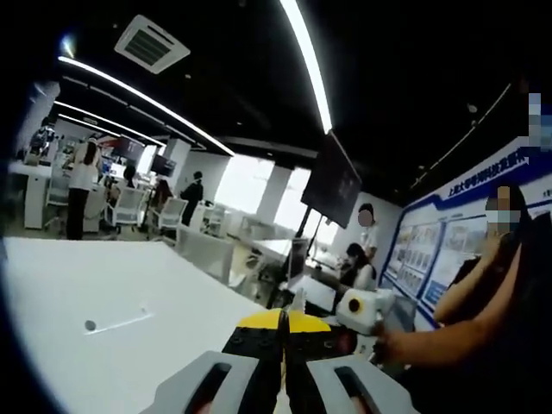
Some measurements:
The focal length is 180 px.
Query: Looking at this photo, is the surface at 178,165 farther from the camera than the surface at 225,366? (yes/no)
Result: yes
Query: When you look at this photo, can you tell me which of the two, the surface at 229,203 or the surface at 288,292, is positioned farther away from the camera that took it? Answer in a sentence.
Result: The surface at 229,203 is deeper.
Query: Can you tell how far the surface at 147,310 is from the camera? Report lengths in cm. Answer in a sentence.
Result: I'd estimate 41.9cm.
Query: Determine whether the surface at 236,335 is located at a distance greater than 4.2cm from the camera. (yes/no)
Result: yes
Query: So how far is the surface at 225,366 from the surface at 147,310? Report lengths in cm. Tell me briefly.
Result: approx 60.9cm
